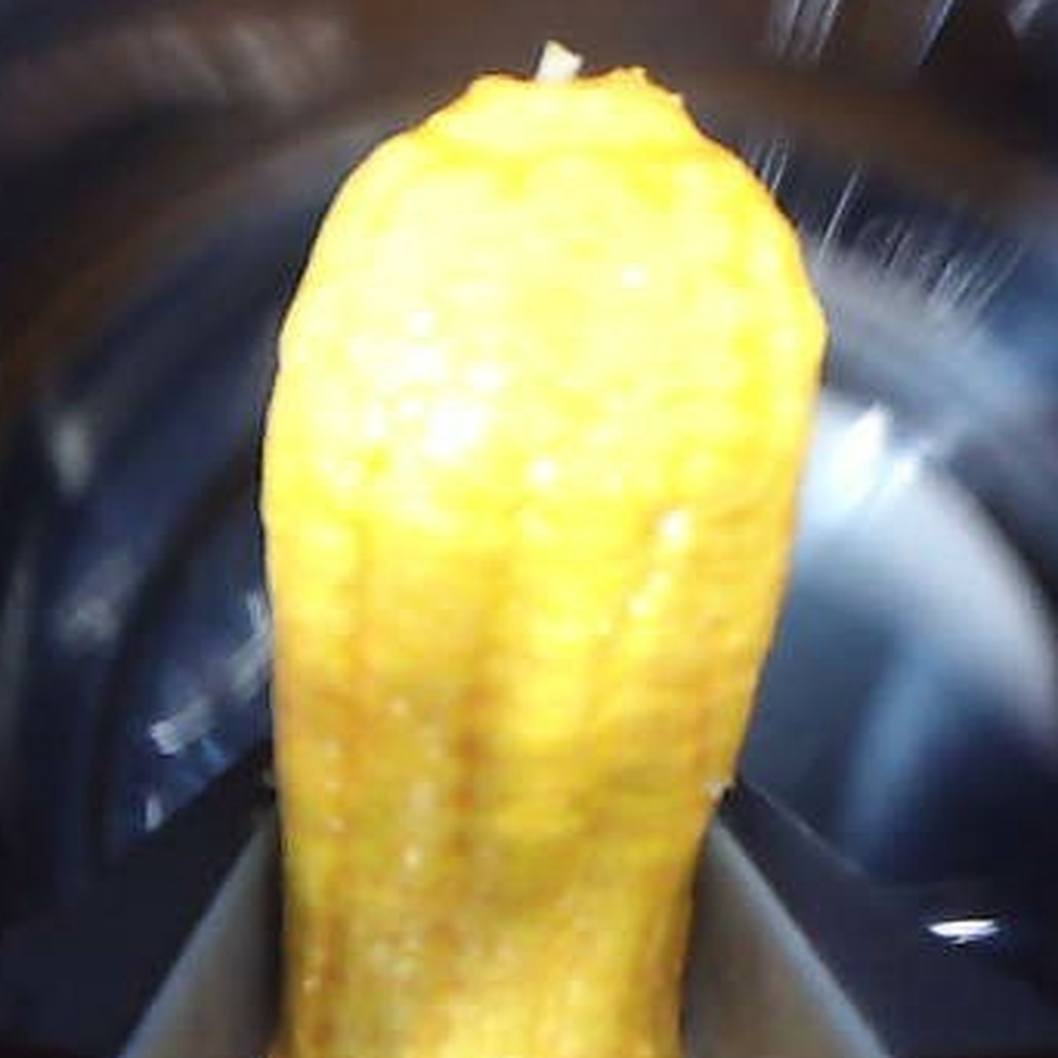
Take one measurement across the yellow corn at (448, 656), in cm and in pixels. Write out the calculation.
Physical size ≈ 3.6 cm
Edge pixels: (274, 629), (751, 703)
Size in pixels = √((751 - 274)² + (703 - 629)²) = 483 px
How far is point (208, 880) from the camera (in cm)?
9.8
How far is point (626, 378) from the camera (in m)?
0.089
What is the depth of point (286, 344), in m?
0.097
